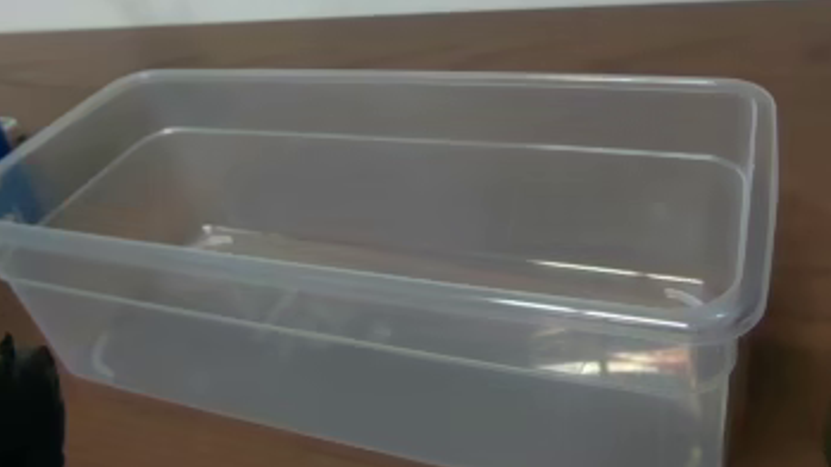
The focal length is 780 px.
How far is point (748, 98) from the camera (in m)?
0.27
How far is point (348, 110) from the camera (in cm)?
35.8
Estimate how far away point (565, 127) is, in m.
0.32
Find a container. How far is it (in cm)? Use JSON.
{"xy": [489, 339], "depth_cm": 22.6}
